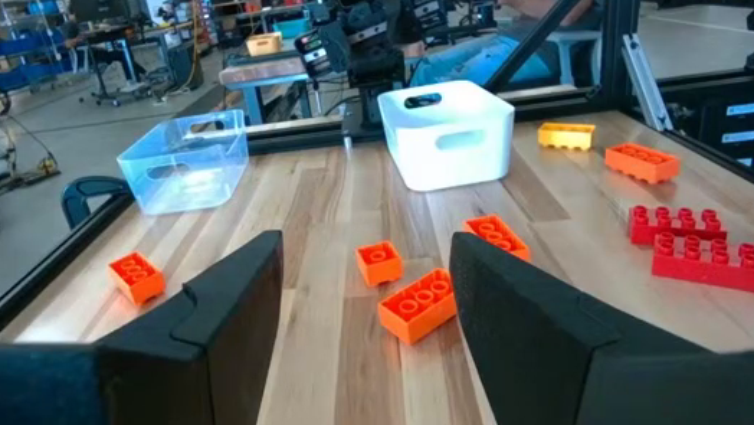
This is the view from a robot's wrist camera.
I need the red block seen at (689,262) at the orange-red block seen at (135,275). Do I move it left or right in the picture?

Left.

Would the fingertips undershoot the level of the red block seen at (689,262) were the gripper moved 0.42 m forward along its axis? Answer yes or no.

No.

